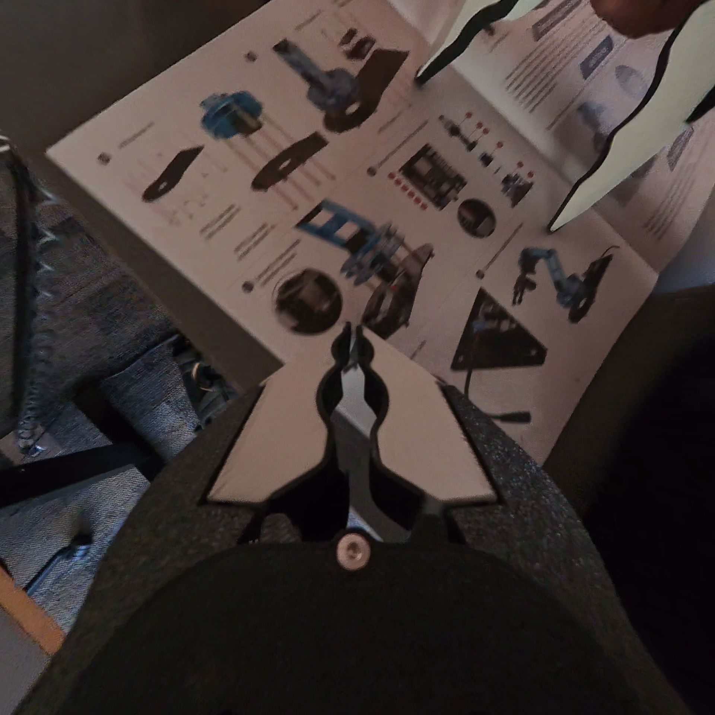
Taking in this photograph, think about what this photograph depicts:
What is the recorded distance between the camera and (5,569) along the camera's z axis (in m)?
0.400

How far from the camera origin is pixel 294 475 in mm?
68

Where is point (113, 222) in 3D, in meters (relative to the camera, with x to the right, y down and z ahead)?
(-0.114, -0.063, 0.140)

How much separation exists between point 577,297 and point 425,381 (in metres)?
0.150

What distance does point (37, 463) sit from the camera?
62.7 cm

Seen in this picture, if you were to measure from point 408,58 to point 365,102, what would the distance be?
4.6cm

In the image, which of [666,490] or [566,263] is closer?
[666,490]

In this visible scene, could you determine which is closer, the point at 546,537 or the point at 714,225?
the point at 546,537

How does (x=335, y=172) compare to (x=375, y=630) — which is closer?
(x=375, y=630)

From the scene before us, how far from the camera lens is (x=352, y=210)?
6.40 inches

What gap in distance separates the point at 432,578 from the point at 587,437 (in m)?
0.173

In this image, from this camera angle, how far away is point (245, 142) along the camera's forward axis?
156 millimetres

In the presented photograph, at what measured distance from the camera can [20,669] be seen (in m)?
0.339

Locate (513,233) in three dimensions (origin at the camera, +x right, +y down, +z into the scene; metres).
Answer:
(0.094, -0.075, 0.181)

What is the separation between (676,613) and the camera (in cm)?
13.3

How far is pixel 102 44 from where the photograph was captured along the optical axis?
0.150m

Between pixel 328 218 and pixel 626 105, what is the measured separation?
0.818 feet
